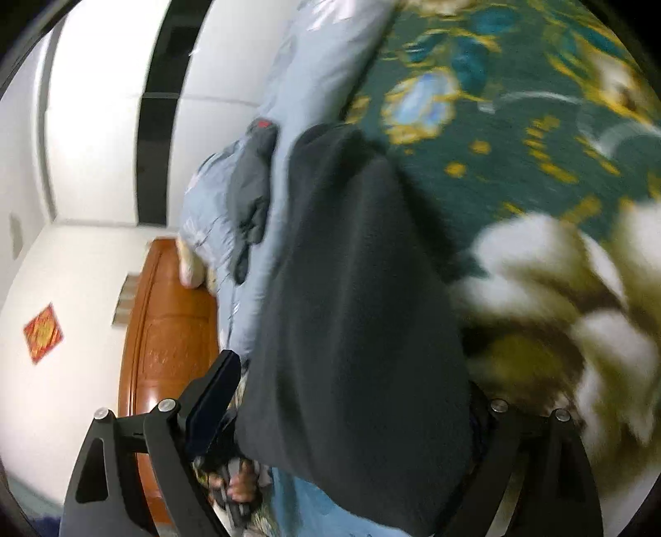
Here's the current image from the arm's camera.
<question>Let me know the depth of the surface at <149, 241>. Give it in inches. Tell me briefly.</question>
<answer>In camera coordinates, the surface at <149, 241> has a depth of 59.8 inches.</answer>
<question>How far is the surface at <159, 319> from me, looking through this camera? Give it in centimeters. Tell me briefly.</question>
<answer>From where the picture was taken, the surface at <159, 319> is about 110.2 centimeters away.</answer>
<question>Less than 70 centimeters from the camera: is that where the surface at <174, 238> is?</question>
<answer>No</answer>
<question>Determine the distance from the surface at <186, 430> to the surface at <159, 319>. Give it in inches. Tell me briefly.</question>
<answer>The surface at <159, 319> lies at a distance from the surface at <186, 430> of about 53.2 inches.</answer>
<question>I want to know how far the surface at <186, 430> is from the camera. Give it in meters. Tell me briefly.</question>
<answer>Relative to the camera, the surface at <186, 430> sits at a depth of 0.063 meters.</answer>
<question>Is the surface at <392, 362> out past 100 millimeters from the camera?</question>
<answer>No</answer>
